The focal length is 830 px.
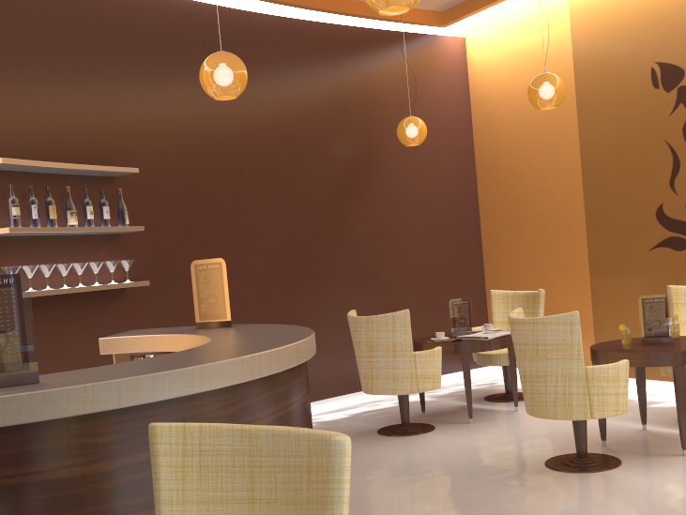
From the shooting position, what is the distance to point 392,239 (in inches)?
343

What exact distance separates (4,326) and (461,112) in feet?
23.4

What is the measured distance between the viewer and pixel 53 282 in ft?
19.5

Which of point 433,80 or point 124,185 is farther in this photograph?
point 433,80

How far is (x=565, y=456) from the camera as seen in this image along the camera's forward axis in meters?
5.48

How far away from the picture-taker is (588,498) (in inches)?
180

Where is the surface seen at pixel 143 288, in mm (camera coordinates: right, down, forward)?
(-1603, 250, 6677)

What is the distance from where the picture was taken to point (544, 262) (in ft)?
28.2

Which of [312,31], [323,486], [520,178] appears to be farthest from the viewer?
[520,178]

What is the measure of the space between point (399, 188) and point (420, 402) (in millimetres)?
2513

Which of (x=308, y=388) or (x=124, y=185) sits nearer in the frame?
(x=308, y=388)

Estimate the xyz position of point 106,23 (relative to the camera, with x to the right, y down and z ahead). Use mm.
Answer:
(-1850, -1826, 6592)

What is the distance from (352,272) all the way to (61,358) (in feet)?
10.7

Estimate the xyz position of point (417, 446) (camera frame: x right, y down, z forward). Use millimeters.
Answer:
(556, 1416, 6195)

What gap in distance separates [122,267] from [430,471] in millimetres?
2872

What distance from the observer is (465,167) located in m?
9.32

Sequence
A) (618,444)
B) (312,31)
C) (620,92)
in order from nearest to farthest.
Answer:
(618,444), (620,92), (312,31)

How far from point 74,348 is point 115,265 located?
68cm

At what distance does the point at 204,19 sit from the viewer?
7395 mm

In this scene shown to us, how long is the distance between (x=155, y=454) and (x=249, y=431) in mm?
276

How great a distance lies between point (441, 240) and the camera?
9076mm

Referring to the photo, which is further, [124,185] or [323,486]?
[124,185]

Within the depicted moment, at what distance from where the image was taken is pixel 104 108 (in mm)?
6508
